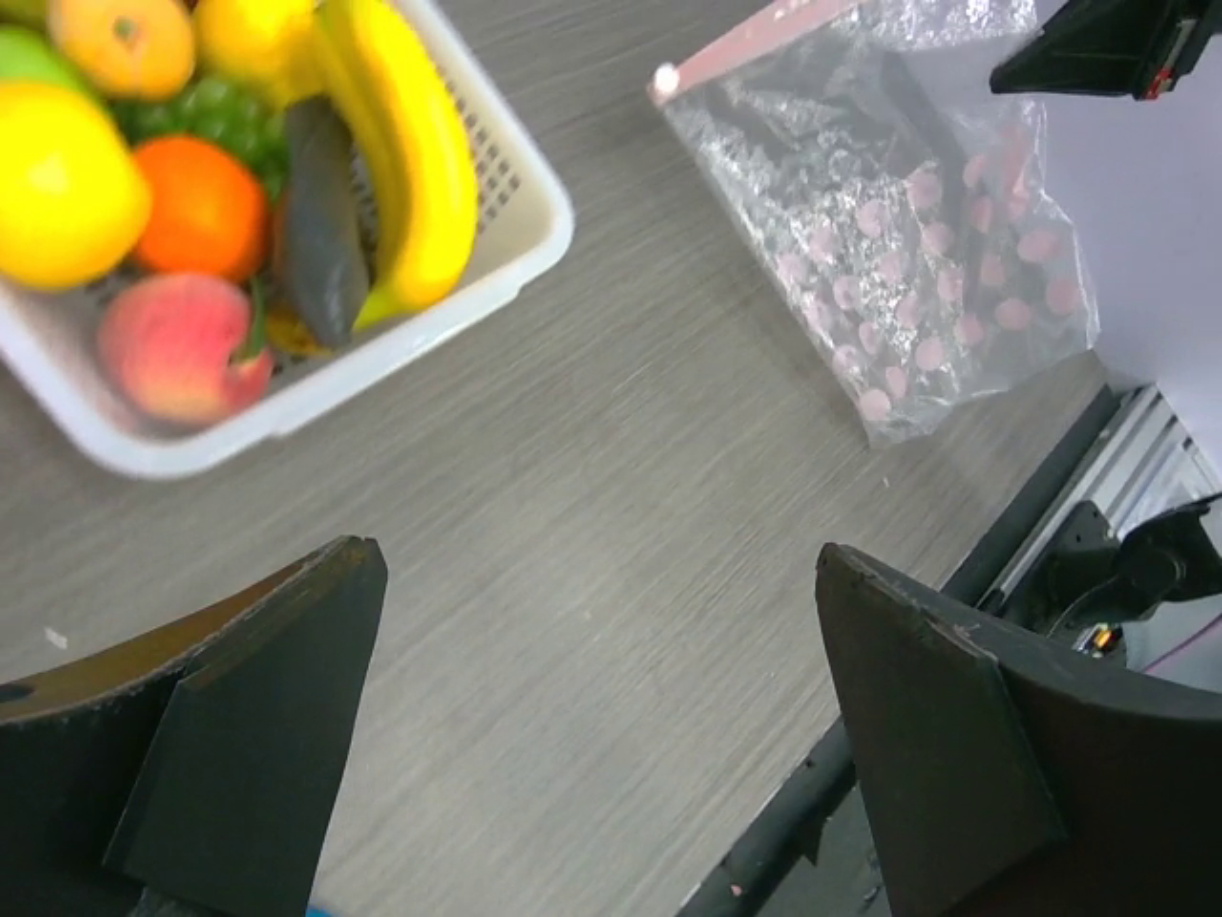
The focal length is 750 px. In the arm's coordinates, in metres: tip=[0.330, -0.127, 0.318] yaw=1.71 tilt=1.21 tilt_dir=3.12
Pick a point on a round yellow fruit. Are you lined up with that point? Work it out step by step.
Round yellow fruit: at (73, 191)
Going straight down, the gripper lands at: (383, 647)
Offset right in the picture: about -0.150 m
Offset up in the picture: about 0.163 m
Picture right, in the arm's axes = (cos(yaw), sin(yaw)) = (cos(1.71), sin(1.71)) = (-0.139, 0.990)
Picture up, in the arm's axes = (-sin(yaw), cos(yaw)) = (-0.990, -0.139)
Move = offset right * picture right + offset up * picture up = -0.150 * (-0.139, 0.990) + 0.163 * (-0.990, -0.139) = (-0.141, -0.171) m
New position = tip + move = (0.330, -0.127) + (-0.141, -0.171) = (0.189, -0.298) m
Distance to move = sqrt((-0.141)^2 + (-0.171)^2) = 0.222 m
Lined up (within 0.02 m)? 0.222 >= 0.02, so no
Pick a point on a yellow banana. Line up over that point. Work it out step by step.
Yellow banana: at (388, 90)
Going straight down, the gripper lands at: (383, 647)
Offset right in the picture: about -0.037 m
Offset up in the picture: about 0.253 m
Picture right, in the arm's axes = (cos(yaw), sin(yaw)) = (cos(1.71), sin(1.71)) = (-0.139, 0.990)
Picture up, in the arm's axes = (-sin(yaw), cos(yaw)) = (-0.990, -0.139)
Move = offset right * picture right + offset up * picture up = -0.037 * (-0.139, 0.990) + 0.253 * (-0.990, -0.139) = (-0.245, -0.072) m
New position = tip + move = (0.330, -0.127) + (-0.245, -0.072) = (0.085, -0.199) m
Distance to move = sqrt((-0.245)^2 + (-0.072)^2) = 0.255 m
Lined up to begin with (within 0.02 m)? 0.255 >= 0.02, so no
